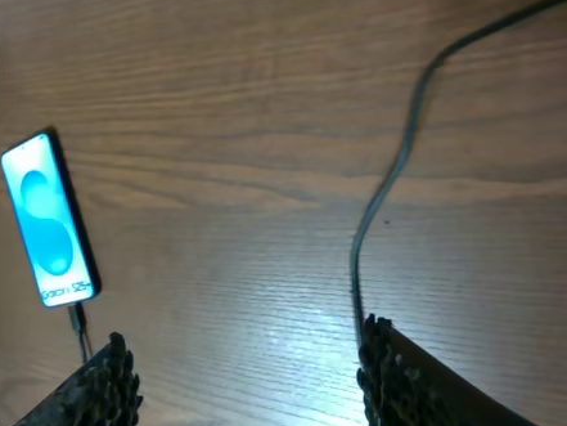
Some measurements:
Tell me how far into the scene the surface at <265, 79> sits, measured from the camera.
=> 0.290 meters
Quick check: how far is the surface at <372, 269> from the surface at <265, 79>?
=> 0.148 meters
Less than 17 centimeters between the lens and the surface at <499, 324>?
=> no
